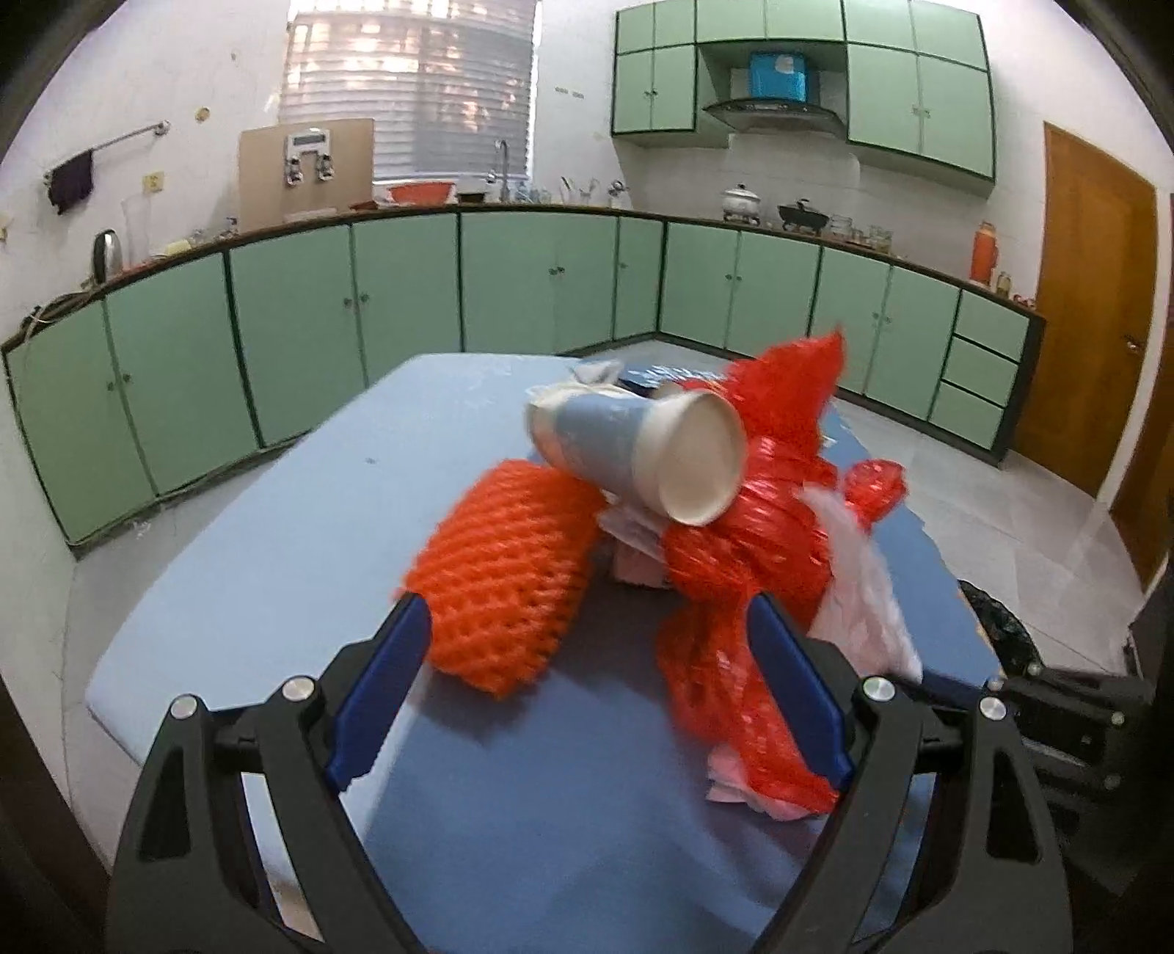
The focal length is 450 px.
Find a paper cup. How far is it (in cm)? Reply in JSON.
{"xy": [638, 448], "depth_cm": 16.0}
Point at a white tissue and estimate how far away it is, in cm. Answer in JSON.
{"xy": [866, 579], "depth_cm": 13.5}
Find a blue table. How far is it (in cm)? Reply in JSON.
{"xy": [243, 557], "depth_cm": 23.6}
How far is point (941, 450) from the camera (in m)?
1.646
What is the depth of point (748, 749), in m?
0.132
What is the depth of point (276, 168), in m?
0.996
